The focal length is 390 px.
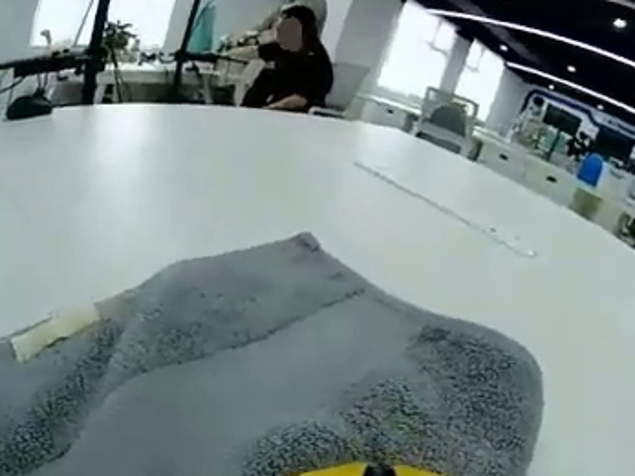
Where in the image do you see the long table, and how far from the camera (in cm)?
[319, 183], 42.8 cm

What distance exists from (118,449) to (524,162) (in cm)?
279.0

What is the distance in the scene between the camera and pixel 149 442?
0.323ft

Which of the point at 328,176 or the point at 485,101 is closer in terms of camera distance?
the point at 328,176

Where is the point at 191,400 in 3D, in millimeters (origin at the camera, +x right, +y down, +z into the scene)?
(-43, 52, 116)

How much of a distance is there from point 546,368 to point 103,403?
23.5 cm

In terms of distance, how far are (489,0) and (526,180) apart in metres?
3.45

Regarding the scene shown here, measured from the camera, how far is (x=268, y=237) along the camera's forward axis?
27.6 centimetres

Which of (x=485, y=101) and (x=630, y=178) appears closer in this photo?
(x=630, y=178)

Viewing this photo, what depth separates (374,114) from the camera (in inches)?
129.50

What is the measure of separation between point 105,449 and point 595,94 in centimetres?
730.4

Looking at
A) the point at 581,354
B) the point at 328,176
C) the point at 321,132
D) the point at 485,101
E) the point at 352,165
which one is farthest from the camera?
the point at 485,101

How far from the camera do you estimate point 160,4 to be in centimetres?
327.5

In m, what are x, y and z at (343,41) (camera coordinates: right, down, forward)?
(0.211, -2.140, 3.797)

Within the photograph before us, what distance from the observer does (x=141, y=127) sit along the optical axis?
0.53 metres

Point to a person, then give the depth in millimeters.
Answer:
(288, 55), 2008 millimeters

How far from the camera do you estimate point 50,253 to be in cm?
19.5

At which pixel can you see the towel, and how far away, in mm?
[286, 385], 125 mm

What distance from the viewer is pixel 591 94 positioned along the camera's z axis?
5088mm

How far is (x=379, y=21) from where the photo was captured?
3.91 meters
